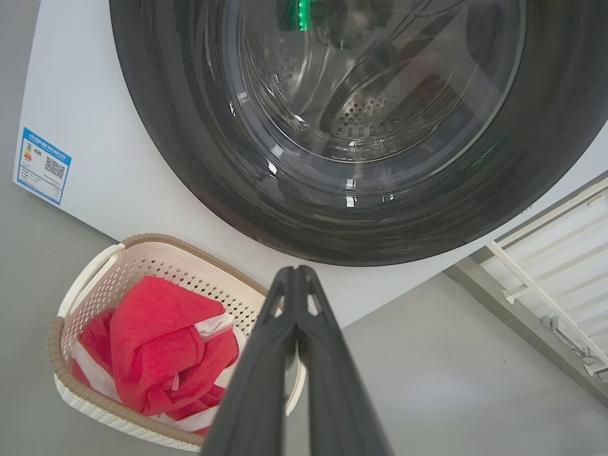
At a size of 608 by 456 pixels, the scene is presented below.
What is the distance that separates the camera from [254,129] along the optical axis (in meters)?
0.396

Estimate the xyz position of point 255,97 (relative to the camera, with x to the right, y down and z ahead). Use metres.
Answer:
(-0.058, -0.158, 0.378)

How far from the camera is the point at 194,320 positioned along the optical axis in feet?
1.336

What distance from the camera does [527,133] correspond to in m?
0.333

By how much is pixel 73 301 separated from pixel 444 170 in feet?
1.550

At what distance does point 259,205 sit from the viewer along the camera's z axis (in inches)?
17.01

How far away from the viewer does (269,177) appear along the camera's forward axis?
42.3 cm

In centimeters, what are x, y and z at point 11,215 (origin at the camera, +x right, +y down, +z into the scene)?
(-41.9, -1.8, 42.8)

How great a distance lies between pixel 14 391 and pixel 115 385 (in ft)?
0.366

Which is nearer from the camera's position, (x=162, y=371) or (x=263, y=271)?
(x=162, y=371)

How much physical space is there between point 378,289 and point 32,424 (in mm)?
484

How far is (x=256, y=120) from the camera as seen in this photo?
0.390 metres

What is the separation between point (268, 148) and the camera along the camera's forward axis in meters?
0.410

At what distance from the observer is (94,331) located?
1.285 ft

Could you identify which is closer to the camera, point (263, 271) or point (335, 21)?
point (335, 21)

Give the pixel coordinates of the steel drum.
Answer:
(368, 107)

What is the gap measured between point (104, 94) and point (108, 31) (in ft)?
0.226
